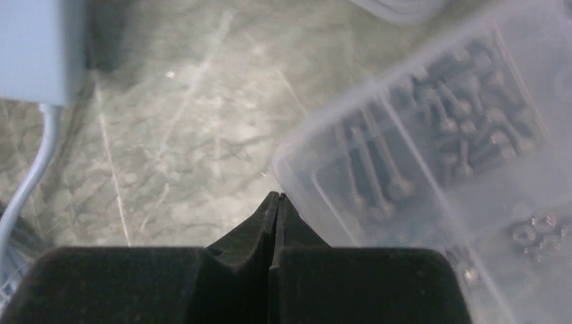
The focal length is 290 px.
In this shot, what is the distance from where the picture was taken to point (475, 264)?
0.508 feet

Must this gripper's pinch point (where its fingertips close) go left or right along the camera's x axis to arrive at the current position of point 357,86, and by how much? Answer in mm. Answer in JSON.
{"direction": "right", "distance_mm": 37}

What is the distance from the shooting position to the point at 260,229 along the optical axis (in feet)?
0.302

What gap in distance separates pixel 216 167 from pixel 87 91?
0.089 meters

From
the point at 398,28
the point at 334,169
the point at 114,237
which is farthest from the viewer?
the point at 114,237

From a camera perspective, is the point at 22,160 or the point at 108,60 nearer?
the point at 108,60

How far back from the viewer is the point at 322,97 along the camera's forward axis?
0.471 feet

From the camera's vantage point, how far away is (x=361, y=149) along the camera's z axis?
14.8 cm

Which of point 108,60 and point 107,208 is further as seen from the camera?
point 107,208

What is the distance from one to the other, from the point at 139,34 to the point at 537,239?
0.748 feet

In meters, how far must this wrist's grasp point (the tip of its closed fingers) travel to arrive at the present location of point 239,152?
0.035

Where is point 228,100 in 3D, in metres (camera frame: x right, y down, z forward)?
(-0.033, -0.032, 0.154)

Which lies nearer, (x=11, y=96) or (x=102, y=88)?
(x=11, y=96)

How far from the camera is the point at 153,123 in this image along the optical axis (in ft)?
0.553

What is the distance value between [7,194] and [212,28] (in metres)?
0.206

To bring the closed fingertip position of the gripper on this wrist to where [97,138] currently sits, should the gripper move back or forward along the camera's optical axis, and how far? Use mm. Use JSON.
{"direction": "forward", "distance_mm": 31}

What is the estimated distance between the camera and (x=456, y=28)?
0.122m

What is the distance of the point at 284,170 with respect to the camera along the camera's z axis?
0.528ft

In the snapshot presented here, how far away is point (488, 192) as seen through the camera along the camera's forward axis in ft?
0.463

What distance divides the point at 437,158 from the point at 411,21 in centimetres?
6.4

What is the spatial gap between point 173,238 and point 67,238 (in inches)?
3.66

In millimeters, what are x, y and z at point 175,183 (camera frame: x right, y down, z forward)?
(-71, 14, 179)

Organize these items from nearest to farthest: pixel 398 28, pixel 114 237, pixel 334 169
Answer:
pixel 398 28 → pixel 334 169 → pixel 114 237

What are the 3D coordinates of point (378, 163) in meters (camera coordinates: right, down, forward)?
(0.044, 0.001, 0.149)

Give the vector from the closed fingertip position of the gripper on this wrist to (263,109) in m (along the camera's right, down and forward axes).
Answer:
(-0.009, -0.045, 0.003)

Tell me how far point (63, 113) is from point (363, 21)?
18.3 cm

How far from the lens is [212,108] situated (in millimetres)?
158
